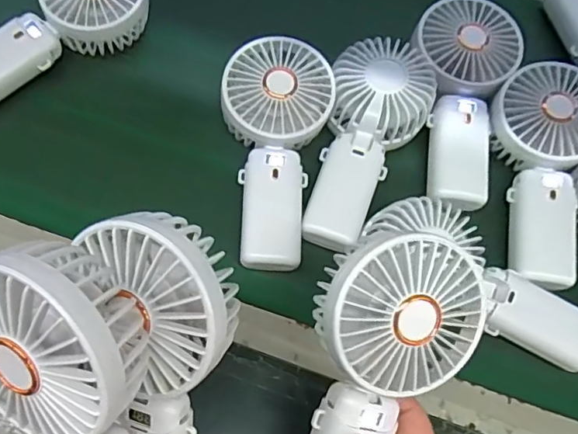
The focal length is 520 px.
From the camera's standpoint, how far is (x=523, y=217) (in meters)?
0.442

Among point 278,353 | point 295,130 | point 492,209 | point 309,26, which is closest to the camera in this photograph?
point 278,353

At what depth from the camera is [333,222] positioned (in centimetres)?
40.5

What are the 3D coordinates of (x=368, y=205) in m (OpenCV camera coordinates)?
(0.058, -0.007, 0.418)

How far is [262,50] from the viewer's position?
43.4 centimetres

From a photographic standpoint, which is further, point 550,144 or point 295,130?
point 550,144

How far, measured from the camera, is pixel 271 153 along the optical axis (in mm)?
412

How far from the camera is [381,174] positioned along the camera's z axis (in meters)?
0.433

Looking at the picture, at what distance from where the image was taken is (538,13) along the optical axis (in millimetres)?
569

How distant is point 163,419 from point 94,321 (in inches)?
3.61

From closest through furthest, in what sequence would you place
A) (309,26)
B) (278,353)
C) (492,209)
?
(278,353) < (492,209) < (309,26)

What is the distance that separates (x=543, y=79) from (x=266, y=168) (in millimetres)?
238

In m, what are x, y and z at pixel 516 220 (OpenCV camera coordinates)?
(0.175, 0.006, 0.445)

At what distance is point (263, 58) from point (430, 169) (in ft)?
0.534

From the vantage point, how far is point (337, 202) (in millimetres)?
409

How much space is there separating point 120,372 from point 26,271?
0.174 ft

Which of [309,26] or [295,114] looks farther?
[309,26]

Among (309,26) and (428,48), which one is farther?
(309,26)

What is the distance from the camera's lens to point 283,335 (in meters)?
0.377

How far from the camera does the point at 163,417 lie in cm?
24.7

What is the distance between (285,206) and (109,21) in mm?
208

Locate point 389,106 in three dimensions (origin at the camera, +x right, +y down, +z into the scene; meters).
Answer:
(0.075, -0.083, 0.436)

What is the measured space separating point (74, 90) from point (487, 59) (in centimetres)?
34.9
